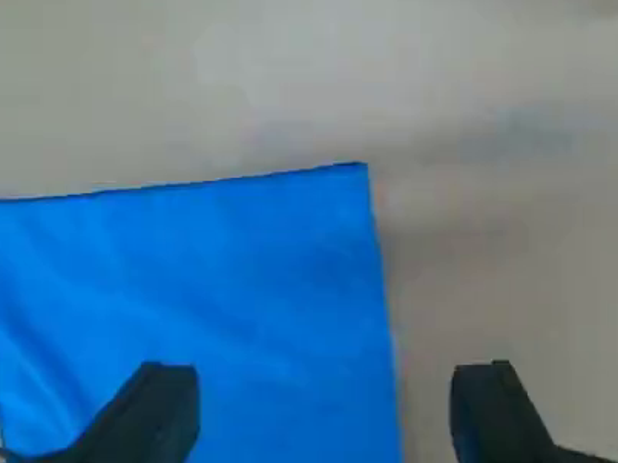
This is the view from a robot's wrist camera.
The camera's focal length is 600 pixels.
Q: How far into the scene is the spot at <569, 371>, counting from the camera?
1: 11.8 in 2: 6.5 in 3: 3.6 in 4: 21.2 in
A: 4
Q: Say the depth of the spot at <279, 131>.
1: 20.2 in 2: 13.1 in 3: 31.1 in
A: 1
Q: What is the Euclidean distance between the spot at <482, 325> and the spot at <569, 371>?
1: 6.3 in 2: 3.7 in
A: 2
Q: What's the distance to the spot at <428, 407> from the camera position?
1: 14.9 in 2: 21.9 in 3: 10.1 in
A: 2
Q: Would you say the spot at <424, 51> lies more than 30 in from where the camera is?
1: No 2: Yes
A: 1
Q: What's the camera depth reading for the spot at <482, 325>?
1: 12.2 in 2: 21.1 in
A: 2
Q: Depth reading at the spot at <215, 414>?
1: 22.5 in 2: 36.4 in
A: 1
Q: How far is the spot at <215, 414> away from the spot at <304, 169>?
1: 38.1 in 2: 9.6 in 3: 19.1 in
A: 2
